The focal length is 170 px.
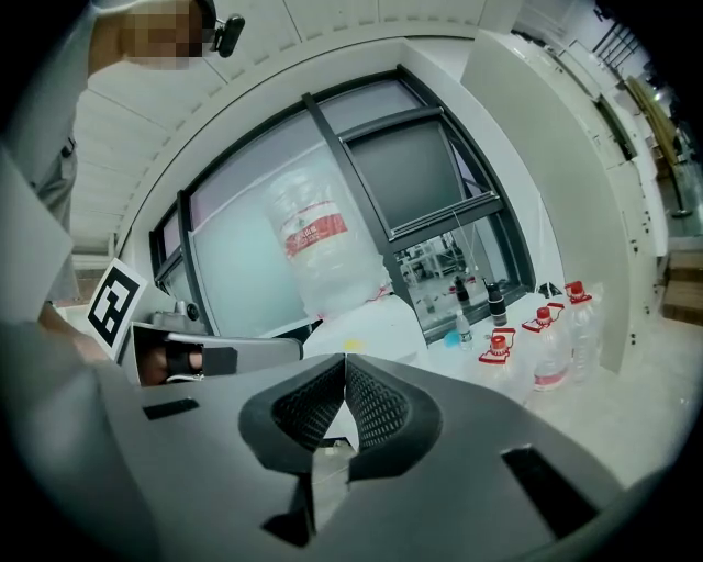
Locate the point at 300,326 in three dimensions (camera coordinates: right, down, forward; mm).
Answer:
(-359, 366, 1166)

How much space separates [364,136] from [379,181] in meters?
0.36

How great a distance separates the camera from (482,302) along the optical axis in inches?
39.86

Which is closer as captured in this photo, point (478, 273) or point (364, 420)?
point (364, 420)

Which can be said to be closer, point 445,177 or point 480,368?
point 480,368

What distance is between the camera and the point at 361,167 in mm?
1053

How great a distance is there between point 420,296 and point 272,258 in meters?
1.19

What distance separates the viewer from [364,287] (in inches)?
17.77

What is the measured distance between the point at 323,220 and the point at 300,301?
2.834 ft

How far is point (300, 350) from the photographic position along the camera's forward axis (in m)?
0.12

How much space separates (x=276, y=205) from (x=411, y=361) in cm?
55.8

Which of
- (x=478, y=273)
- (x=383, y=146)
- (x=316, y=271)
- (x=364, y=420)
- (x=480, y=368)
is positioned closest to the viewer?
(x=364, y=420)

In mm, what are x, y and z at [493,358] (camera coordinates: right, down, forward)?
(535, 302, 461)

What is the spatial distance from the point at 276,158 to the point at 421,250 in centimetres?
140.3

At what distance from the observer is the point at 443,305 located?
4.156 feet

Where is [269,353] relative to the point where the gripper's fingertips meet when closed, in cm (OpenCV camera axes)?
(-5.2, 0.4, 0.3)

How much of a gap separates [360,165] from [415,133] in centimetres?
52.4

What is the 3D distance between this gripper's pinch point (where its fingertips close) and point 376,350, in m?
0.29

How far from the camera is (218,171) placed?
128.8 centimetres

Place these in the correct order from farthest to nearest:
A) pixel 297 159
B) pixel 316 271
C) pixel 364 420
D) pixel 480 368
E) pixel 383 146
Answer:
pixel 297 159 → pixel 383 146 → pixel 480 368 → pixel 316 271 → pixel 364 420

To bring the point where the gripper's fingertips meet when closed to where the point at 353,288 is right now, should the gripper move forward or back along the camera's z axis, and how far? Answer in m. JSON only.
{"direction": "forward", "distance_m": 0.331}

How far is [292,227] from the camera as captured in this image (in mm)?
430

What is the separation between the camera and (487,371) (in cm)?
49.7

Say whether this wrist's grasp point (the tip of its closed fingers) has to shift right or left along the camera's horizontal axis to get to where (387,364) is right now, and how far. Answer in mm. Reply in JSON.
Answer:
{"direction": "right", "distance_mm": 30}

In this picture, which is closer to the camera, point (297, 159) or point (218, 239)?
point (297, 159)

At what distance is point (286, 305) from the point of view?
118.6 cm

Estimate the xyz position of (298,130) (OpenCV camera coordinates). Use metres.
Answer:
(-0.445, -1.287, 1.132)
